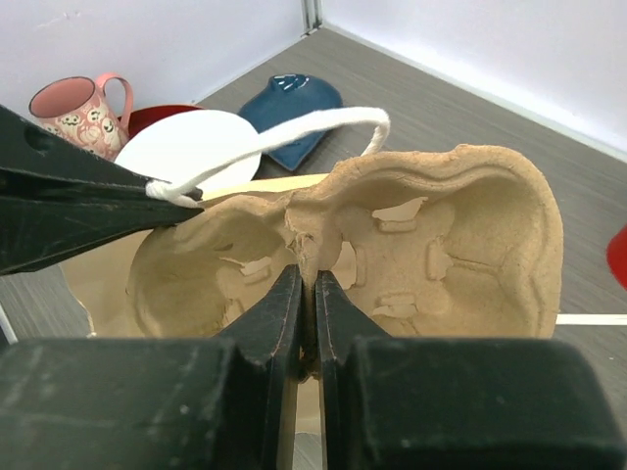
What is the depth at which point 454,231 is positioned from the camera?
16.9 centimetres

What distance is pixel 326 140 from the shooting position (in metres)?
0.581

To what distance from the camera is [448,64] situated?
64.9 cm

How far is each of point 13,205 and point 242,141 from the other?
0.455 meters

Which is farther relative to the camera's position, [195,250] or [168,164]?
[168,164]

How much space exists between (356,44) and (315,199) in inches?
27.14

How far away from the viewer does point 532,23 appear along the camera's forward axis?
52.1 centimetres

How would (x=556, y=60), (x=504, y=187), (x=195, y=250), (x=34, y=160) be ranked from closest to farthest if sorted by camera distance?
(x=34, y=160), (x=504, y=187), (x=195, y=250), (x=556, y=60)

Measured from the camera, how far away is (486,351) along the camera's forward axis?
3.4 centimetres

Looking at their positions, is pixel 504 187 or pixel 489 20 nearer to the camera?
pixel 504 187

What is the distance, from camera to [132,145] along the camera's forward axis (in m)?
0.549

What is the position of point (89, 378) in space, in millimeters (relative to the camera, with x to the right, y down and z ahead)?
(-19, 12, 32)

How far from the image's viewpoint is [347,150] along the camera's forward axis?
1.856 ft

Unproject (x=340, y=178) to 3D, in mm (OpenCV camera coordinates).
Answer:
(9, -19, 129)

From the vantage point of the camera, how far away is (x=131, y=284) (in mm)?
174

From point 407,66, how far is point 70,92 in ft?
1.729

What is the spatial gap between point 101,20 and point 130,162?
0.722ft

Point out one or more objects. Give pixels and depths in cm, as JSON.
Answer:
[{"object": "pulp tray", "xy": [470, 246], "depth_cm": 16.4}]
